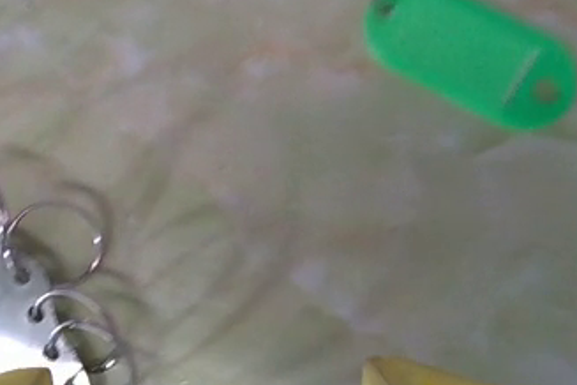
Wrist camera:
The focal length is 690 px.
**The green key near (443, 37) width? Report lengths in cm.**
The green key near (443, 37) is roughly 2.2 cm across.

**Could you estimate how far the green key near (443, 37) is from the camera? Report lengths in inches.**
The estimated depth of the green key near (443, 37) from the camera is 6.1 in.

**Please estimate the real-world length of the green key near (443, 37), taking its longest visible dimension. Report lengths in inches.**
The actual length of the green key near (443, 37) is close to 1.9 in.

